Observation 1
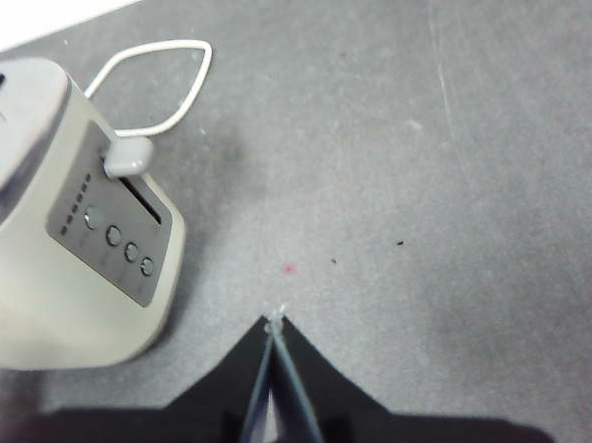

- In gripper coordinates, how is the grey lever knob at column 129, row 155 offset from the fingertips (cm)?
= 9.4 left, 1.9 up, 16.4 forward
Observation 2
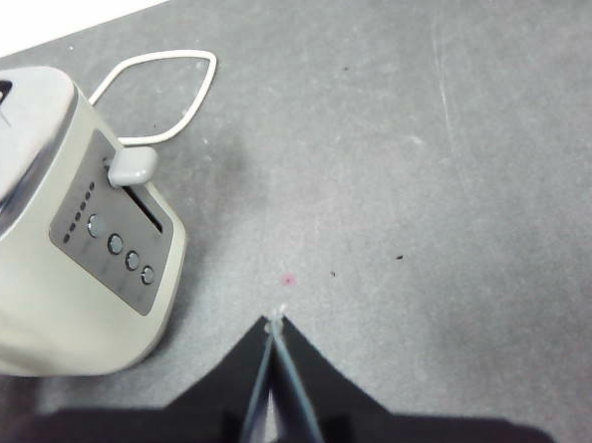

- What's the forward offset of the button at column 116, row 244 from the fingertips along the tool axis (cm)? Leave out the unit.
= 15.1
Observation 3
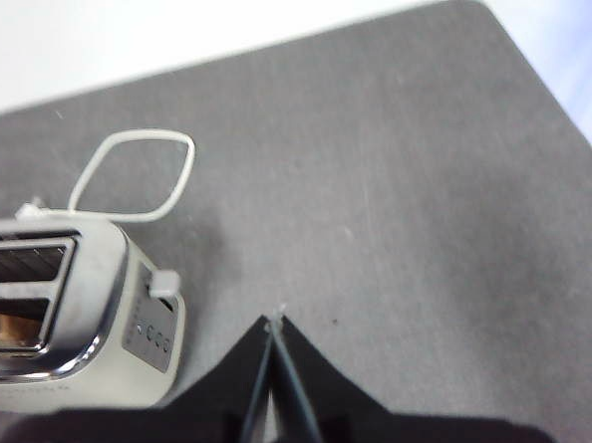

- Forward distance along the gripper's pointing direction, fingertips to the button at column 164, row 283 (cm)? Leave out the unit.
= 26.7
